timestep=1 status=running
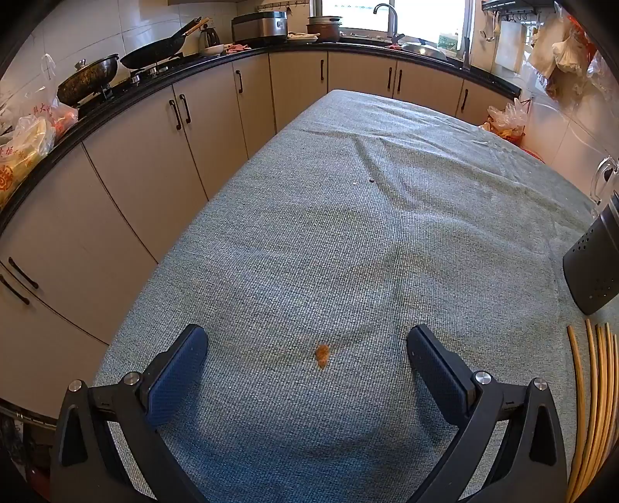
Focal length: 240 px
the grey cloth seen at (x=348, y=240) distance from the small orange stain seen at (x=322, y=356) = 7.3 cm
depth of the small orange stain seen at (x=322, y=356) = 10.5 cm
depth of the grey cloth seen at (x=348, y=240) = 14.6 cm
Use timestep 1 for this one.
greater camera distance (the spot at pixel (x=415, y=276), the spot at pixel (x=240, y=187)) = the spot at pixel (x=240, y=187)
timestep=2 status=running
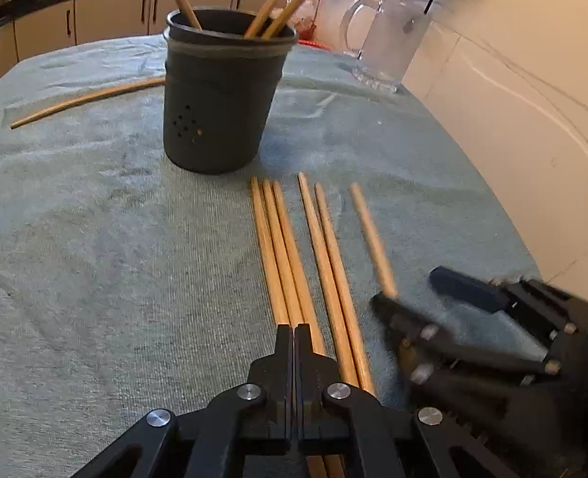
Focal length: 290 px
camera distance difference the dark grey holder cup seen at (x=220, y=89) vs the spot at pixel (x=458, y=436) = 9.2 cm
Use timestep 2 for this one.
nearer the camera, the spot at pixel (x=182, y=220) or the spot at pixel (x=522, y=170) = the spot at pixel (x=182, y=220)
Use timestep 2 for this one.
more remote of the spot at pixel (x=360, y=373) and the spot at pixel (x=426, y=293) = the spot at pixel (x=426, y=293)
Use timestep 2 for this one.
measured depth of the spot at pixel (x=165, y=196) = 17.2 cm
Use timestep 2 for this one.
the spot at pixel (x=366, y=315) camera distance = 16.0 cm
